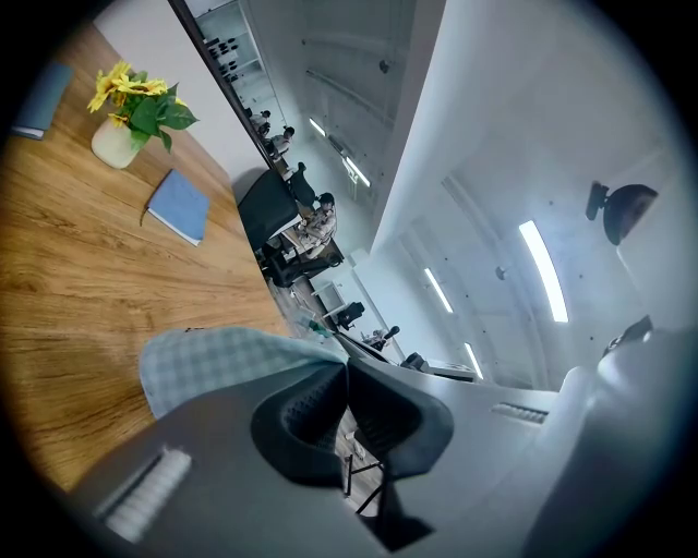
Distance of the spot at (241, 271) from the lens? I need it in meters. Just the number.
0.459

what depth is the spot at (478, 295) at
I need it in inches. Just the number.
125.0

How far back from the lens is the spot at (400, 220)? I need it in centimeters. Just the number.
347.3

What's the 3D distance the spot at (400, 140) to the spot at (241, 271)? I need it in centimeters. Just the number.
178.6

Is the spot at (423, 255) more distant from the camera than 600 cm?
No.

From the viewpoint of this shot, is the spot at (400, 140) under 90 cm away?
No.

